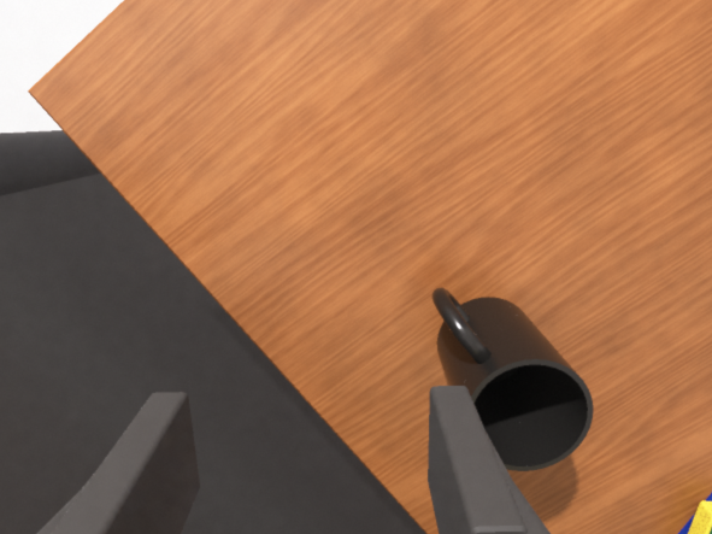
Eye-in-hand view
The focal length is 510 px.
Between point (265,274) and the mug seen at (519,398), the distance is 190 mm.
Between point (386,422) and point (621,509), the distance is 205 mm.
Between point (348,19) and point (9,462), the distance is 323 mm.
